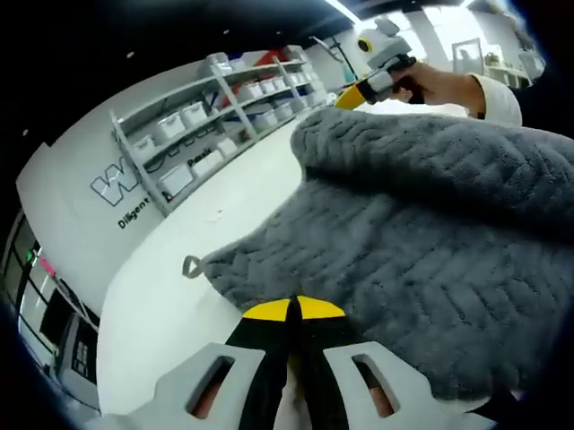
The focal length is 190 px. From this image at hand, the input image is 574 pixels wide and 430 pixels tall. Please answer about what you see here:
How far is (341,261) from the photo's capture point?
0.410ft

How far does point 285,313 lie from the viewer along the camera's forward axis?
89 millimetres

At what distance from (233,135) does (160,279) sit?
307.6cm

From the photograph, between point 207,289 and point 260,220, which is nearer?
point 207,289

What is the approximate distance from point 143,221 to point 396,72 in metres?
2.65

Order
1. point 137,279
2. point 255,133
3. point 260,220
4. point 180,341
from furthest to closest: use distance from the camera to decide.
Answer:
point 255,133 → point 137,279 → point 260,220 → point 180,341

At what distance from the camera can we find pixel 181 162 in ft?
7.54

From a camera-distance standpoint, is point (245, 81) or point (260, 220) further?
point (245, 81)

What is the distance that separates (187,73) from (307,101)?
2.71m

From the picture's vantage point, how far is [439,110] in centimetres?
28.8

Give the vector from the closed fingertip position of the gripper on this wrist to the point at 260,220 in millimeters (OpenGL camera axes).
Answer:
(-39, 41, -135)

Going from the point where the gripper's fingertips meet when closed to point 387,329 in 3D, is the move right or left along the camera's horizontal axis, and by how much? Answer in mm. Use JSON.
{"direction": "right", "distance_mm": 53}

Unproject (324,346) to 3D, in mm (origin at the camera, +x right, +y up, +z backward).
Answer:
(13, -52, -61)

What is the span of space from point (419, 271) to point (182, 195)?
220.6cm

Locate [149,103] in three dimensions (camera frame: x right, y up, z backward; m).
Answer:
(-1.523, 1.196, -1.363)

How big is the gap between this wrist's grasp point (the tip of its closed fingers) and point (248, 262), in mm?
50

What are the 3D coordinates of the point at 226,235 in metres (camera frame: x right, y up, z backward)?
(-0.098, -0.032, -0.279)

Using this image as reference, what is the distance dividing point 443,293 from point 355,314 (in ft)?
0.18

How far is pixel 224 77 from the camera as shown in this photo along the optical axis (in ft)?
7.06

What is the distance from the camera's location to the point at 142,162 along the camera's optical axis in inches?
56.17

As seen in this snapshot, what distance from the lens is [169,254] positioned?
34.3cm

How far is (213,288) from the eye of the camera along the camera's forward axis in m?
0.19

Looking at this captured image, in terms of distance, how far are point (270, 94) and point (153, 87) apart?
6.385 ft

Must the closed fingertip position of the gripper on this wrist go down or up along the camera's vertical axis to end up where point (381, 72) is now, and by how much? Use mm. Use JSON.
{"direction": "up", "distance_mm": 227}

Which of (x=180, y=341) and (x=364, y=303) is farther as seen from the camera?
(x=180, y=341)

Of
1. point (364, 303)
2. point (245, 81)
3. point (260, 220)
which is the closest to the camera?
point (364, 303)

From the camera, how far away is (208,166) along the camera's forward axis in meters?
2.25
